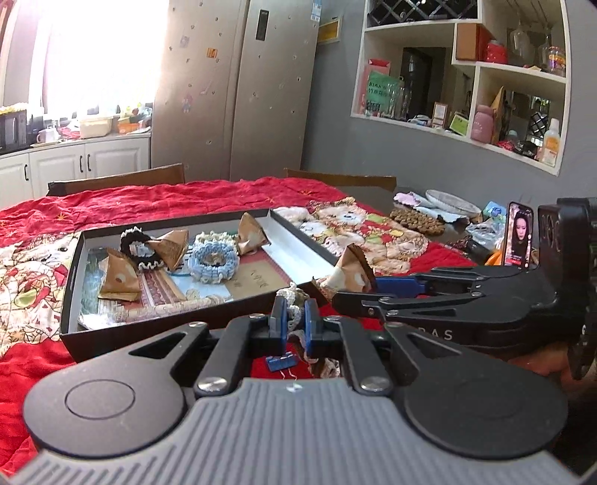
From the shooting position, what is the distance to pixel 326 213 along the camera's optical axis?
1.957 feet

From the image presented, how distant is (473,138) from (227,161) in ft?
4.065

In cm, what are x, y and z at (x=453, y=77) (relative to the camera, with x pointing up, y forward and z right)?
(125.7, 165.6, 123.9)

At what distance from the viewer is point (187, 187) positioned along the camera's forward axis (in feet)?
2.106

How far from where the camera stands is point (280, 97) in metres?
1.480

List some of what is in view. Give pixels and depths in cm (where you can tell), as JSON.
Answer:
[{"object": "blue binder clip", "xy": [280, 361]}, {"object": "black tray", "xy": [149, 329]}, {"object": "tan pyramid packet", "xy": [120, 279], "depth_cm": 25.7}, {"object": "fluffy blue scrunchie", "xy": [213, 257], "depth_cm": 35.2}, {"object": "black scrunchie", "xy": [140, 252], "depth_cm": 32.7}]

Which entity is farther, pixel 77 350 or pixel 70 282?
pixel 70 282

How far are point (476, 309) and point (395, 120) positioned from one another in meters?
1.227

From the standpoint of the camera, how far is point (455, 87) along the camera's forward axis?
167.6 centimetres

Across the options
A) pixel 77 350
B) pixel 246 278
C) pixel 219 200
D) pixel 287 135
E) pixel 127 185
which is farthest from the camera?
pixel 287 135

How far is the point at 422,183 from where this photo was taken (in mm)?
1063

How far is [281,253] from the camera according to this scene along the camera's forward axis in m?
0.410

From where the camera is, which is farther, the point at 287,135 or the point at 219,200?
the point at 287,135

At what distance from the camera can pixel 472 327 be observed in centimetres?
11.6

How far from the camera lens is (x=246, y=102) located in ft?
4.600

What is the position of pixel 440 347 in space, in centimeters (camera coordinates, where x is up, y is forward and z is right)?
(-3.5, 7.4, 4.6)

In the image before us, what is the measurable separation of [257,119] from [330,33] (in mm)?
754

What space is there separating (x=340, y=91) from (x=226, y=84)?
64.1 cm
